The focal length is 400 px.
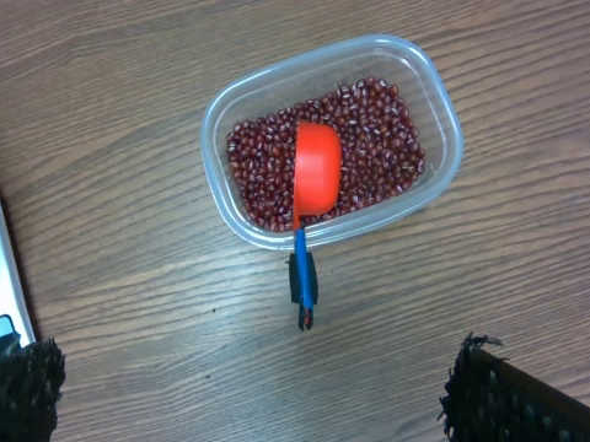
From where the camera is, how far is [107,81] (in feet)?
1.092

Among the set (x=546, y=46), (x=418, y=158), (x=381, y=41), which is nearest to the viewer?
(x=381, y=41)

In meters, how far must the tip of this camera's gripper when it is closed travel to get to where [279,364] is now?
0.227

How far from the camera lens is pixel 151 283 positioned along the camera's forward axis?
314mm

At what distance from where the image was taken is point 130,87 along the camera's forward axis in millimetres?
332

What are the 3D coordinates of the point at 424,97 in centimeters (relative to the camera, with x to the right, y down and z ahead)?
(8.5, -8.2, 27.1)

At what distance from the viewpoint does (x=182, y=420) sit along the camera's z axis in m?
0.302

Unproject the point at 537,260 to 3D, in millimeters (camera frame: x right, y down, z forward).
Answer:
(185, 31, 321)

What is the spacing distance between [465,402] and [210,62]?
32.1cm

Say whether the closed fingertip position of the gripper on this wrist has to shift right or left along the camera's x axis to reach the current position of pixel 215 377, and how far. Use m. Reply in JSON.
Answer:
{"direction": "left", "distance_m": 0.053}

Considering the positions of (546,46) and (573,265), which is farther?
(546,46)

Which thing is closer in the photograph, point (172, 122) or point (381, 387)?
point (381, 387)

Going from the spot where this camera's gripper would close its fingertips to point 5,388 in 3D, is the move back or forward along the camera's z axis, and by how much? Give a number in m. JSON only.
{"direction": "back", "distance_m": 0.026}

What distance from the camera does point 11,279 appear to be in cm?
29.3

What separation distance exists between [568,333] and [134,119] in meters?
0.381

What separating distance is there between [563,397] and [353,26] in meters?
0.333

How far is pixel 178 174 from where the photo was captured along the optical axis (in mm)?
324

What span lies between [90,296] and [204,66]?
21.5 centimetres

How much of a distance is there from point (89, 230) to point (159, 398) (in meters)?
0.147

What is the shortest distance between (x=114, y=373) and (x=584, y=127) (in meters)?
0.421

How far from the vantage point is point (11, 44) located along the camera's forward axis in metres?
0.336

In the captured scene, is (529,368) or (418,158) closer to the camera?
(418,158)

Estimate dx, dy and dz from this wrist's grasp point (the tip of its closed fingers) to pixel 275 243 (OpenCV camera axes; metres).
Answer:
(-0.004, -0.020, 0.153)

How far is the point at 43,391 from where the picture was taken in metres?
0.081

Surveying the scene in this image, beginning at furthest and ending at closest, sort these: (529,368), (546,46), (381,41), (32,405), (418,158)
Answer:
(546,46) → (529,368) → (418,158) → (381,41) → (32,405)

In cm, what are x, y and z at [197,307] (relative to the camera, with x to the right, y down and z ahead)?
(-7.8, 6.9, 31.2)

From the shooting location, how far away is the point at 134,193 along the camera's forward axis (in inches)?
12.67
